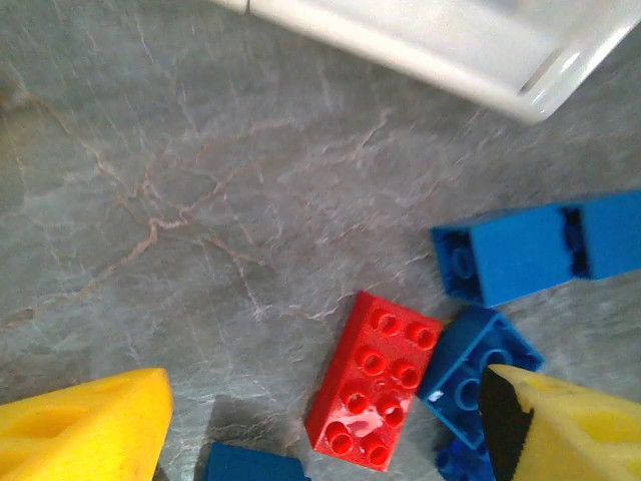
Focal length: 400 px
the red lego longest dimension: 6.1 cm.
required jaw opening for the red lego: 3.5 cm.
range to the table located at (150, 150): 15.3 cm.
